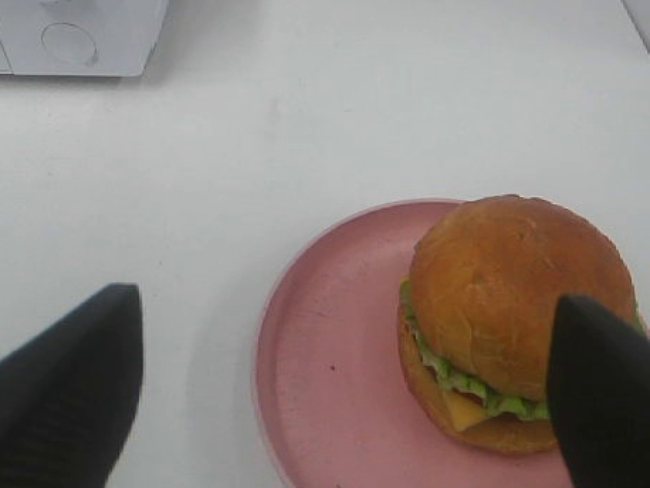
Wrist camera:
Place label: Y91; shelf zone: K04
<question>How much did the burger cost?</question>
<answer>Can't tell from the photo.</answer>
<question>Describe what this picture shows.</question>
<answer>A burger with lettuce and cheese sits on a round pink plate on a white surface, with two dark gripper fingers at the sides and part of a pale grey object at the top left.</answer>
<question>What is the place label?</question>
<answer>The place label is Y91.</answer>
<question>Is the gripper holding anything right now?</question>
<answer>No, its jaws are open and nothing is held between them.</answer>
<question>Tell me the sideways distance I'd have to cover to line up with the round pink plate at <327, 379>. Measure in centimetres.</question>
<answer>1.1 left</answer>
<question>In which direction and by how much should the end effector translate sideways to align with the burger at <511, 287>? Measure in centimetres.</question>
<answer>7.0 right</answer>
